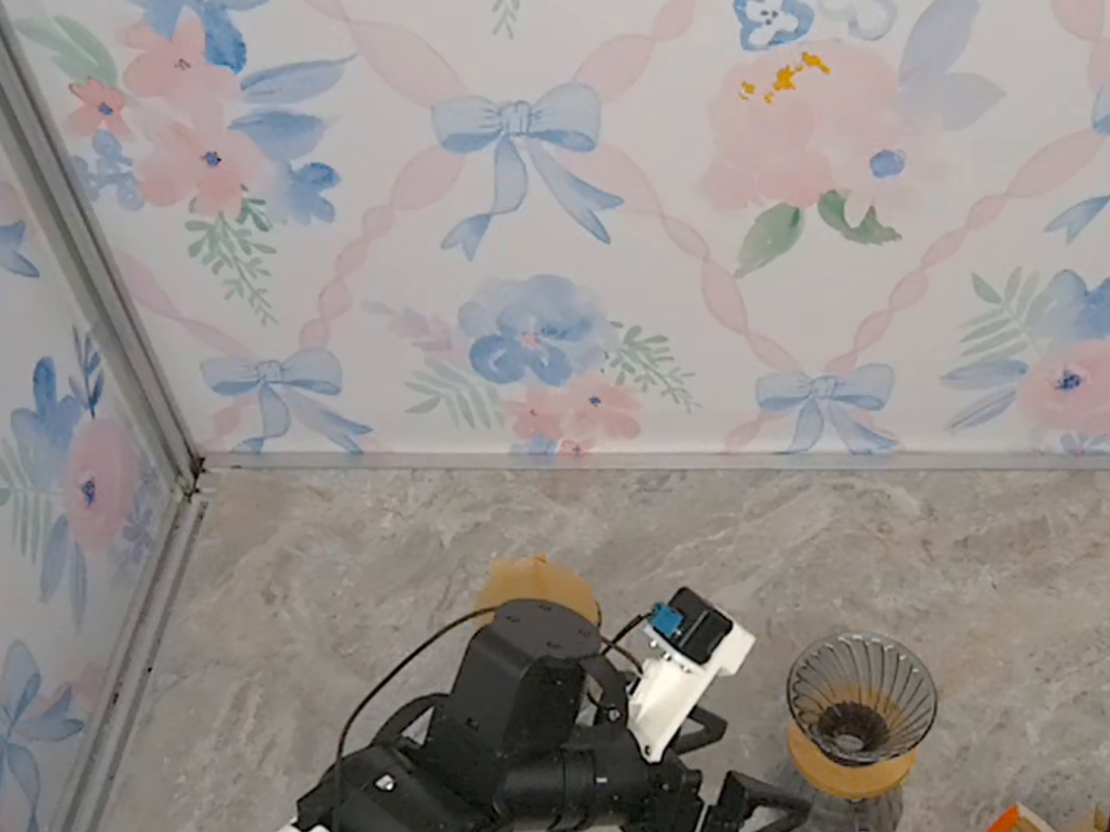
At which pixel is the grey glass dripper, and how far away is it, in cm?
(854, 696), 90.6 cm
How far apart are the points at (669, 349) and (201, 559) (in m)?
0.524
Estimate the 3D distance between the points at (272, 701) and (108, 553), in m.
0.253
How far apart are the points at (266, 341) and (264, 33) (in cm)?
31.4
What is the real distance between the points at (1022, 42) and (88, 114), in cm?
78.4
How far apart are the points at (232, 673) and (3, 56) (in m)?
0.539
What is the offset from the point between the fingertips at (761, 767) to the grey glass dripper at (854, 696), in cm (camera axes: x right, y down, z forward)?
8.7, -2.7, 17.9
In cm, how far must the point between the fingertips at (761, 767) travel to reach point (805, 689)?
15.6
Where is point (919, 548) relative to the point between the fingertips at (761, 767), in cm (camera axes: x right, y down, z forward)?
19.8, -15.1, 45.5
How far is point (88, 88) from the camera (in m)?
0.963
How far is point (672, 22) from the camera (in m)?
0.933
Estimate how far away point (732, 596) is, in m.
1.135
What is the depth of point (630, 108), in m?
0.983
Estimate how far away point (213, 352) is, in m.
1.175
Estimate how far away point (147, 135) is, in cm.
99.8
